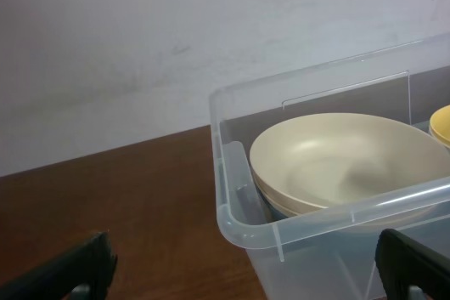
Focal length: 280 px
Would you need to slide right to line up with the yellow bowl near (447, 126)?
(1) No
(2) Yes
(2) Yes
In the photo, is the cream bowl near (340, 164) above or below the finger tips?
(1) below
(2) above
(2) above
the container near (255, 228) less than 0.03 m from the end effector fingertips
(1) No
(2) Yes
(1) No
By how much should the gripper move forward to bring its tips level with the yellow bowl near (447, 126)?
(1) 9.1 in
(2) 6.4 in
(1) 9.1 in
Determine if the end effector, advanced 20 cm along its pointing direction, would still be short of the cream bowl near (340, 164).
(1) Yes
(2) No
(1) Yes
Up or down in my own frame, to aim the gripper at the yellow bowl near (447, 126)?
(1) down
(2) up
(1) down
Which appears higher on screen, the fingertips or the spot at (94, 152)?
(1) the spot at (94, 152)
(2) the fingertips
(1) the spot at (94, 152)
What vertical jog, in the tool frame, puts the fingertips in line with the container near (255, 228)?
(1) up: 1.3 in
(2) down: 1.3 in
(2) down: 1.3 in
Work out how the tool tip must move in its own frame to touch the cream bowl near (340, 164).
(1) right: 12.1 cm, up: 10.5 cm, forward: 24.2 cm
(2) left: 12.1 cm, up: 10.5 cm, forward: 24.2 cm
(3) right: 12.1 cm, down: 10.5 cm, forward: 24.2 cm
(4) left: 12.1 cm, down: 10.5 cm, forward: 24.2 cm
(3) right: 12.1 cm, down: 10.5 cm, forward: 24.2 cm
